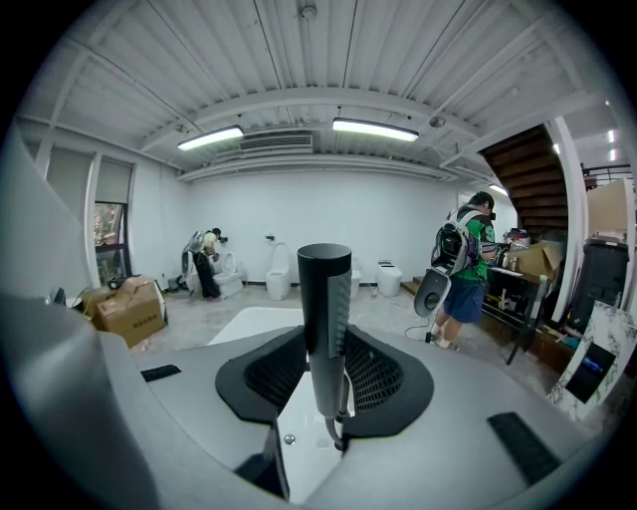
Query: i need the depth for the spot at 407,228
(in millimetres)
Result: Looks like 3119 millimetres.
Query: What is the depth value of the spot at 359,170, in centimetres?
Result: Approximately 295.1 centimetres.
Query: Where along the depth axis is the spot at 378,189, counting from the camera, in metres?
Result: Its depth is about 3.008 metres.
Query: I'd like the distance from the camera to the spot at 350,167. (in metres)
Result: 2.816 metres, roughly.
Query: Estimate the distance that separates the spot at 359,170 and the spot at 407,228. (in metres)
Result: Best guess: 1.653 metres.
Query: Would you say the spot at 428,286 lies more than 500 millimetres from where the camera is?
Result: yep
